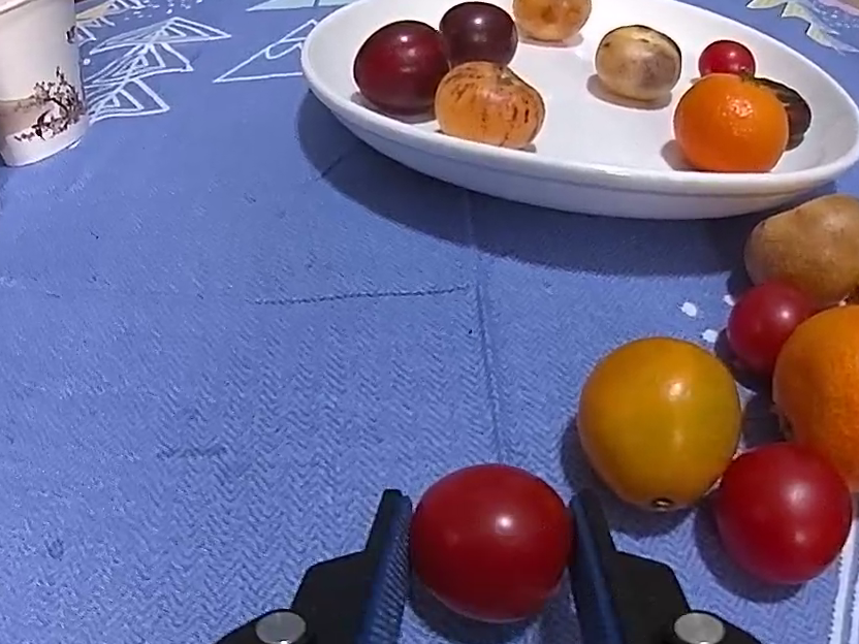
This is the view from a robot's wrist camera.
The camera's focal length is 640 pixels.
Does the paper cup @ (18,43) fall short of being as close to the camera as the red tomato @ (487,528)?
Yes.

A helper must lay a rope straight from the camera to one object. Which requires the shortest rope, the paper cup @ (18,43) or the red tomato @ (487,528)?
The red tomato.

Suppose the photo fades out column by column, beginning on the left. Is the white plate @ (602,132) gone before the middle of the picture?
No.

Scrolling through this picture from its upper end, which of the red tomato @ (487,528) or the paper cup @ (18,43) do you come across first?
The paper cup.

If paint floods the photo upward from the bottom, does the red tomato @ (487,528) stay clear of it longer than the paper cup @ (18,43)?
No.

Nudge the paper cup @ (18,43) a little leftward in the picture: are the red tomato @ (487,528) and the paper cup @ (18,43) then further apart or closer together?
Further apart.

